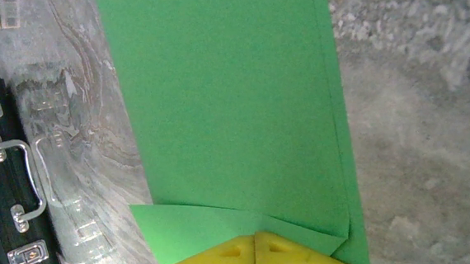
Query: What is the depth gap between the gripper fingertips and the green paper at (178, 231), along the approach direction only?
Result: 34 millimetres
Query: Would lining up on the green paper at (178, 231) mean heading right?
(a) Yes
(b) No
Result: (b) No
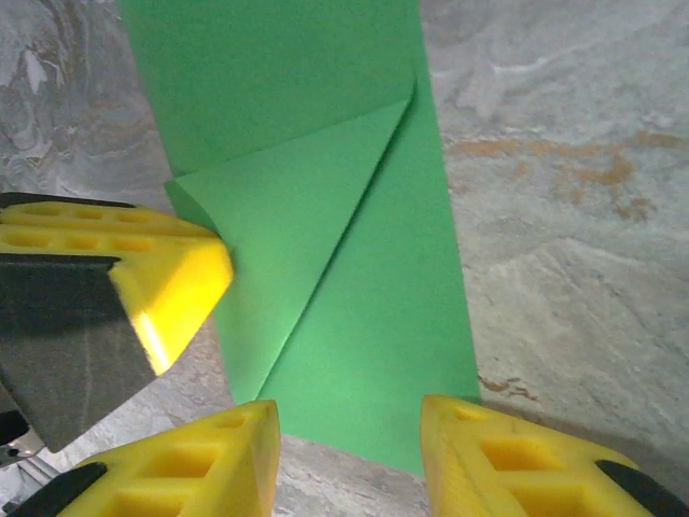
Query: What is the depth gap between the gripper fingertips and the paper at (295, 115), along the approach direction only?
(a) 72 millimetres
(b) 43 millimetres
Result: (b) 43 millimetres
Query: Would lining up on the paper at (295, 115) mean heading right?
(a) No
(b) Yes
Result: (a) No
